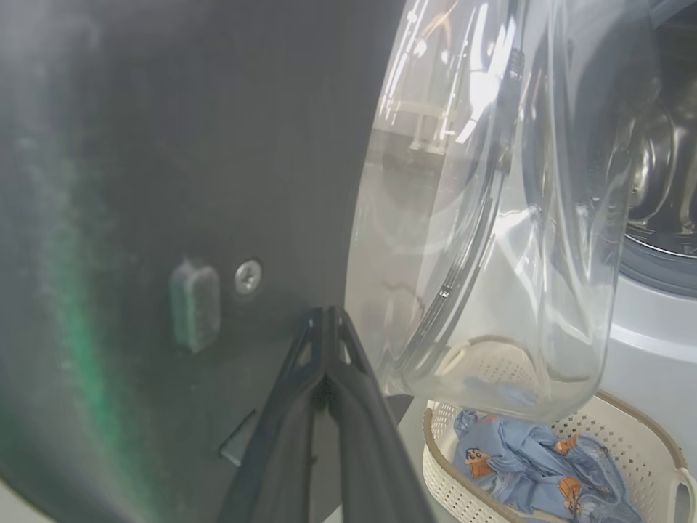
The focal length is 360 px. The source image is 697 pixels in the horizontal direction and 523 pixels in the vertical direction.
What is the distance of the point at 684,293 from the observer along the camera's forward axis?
39.6 centimetres

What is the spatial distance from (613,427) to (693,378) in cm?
11.6

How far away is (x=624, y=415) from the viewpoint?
468mm

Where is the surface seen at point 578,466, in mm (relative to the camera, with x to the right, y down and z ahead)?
(283, 253, 448)

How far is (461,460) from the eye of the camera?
19.77 inches

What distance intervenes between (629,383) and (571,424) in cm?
9.6

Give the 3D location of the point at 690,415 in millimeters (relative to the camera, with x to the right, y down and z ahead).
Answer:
(417, 188, 437)

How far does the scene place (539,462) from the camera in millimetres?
455

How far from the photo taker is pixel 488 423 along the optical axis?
0.493 meters

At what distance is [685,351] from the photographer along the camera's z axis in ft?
1.355

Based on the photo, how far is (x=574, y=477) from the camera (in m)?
0.437

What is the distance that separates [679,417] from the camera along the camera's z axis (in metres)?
0.446

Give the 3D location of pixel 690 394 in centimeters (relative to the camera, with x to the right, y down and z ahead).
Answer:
(40.4, 15.7, 42.4)

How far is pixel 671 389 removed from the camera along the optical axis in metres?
0.434
